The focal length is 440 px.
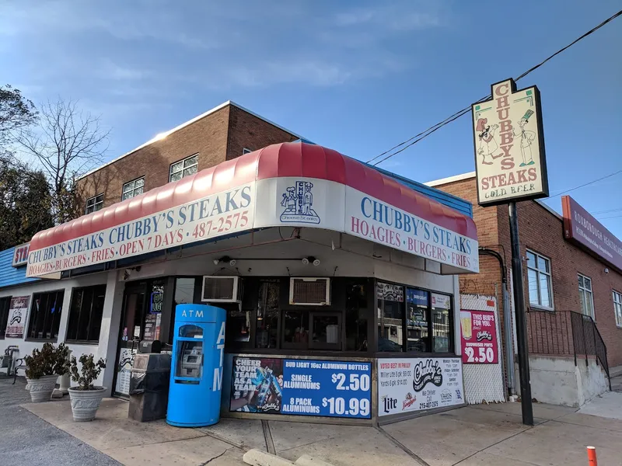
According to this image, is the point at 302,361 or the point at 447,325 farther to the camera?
the point at 447,325

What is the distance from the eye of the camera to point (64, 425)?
23.8 feet

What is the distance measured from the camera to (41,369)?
938 centimetres

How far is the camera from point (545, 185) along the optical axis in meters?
7.80

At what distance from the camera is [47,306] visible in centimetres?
1448

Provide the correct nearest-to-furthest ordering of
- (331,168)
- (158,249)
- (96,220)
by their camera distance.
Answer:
(331,168) → (158,249) → (96,220)

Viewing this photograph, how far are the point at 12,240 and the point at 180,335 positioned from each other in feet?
73.0

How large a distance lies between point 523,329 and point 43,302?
1459cm

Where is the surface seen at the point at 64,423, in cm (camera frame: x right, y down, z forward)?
(-417, 322, 738)

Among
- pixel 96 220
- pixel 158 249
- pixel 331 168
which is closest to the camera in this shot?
pixel 331 168

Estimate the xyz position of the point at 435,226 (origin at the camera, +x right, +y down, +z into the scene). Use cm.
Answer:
(218, -12, 768)

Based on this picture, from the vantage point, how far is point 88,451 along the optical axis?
5828 mm

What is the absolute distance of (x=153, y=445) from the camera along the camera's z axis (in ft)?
20.2

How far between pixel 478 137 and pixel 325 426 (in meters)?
6.26

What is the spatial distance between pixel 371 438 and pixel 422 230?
3.41 metres

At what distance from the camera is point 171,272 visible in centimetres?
912

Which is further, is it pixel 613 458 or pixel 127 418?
pixel 127 418

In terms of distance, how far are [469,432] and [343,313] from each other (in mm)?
2888

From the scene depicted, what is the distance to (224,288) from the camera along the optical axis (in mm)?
8430

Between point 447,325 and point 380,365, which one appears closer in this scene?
point 380,365

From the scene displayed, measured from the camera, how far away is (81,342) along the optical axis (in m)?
11.8

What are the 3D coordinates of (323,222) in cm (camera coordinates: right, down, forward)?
(16, -14, 572)

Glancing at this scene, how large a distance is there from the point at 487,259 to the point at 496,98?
4898 mm
